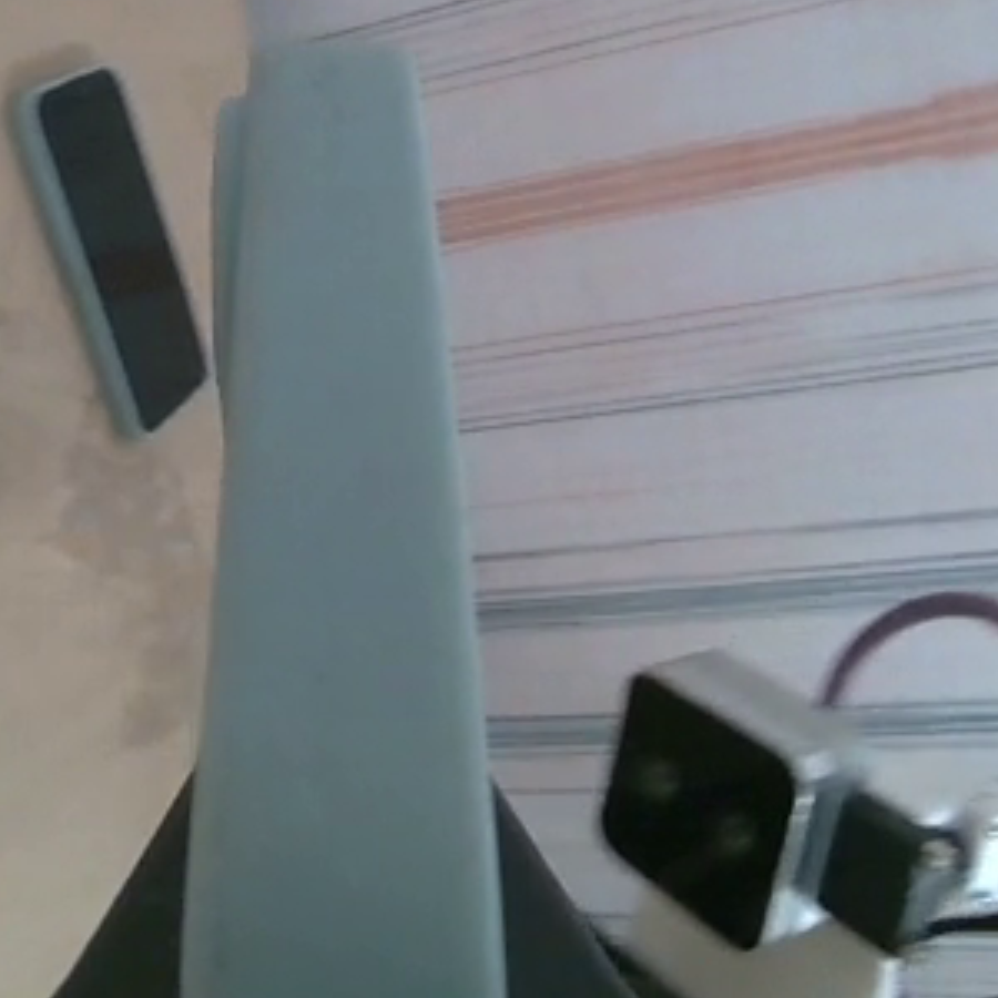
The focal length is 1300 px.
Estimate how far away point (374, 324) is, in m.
0.078
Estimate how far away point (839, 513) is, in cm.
67.2
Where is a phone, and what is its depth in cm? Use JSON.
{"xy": [84, 164], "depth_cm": 52.2}
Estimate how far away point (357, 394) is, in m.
0.074
